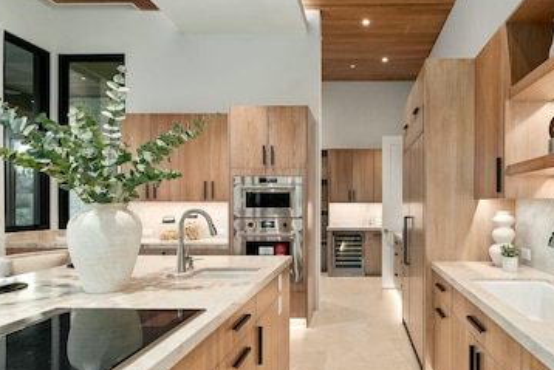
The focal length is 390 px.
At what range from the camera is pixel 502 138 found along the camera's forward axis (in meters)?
2.04

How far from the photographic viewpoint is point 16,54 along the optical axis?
5.05 m

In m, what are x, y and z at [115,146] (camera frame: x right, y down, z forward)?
(-0.64, -0.15, 1.79)

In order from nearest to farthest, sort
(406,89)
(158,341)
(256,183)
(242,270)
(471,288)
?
1. (158,341)
2. (471,288)
3. (242,270)
4. (256,183)
5. (406,89)

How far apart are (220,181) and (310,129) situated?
47.8 inches

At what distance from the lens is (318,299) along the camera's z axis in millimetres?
4530

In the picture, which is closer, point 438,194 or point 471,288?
point 471,288

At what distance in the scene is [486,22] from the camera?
115 inches

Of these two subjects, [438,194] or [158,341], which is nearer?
[158,341]

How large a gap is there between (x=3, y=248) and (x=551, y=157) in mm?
5003

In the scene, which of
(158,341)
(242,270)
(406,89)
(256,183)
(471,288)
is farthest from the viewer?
(406,89)

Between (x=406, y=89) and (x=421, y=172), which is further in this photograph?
(x=406, y=89)

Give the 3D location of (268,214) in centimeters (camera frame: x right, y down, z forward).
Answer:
(-4, 32, 415)

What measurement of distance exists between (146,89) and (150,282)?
3.65m

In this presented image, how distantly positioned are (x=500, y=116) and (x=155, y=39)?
4247 mm

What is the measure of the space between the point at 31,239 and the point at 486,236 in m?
4.63

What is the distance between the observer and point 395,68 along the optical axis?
6.18 meters

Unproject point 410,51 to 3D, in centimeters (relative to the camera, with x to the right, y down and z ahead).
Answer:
(199, -194, 546)

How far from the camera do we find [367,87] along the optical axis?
6.90m

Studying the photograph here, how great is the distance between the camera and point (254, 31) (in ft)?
15.5

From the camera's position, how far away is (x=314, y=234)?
4472 mm

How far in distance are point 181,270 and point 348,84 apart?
562 centimetres

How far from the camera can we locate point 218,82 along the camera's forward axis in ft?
16.1
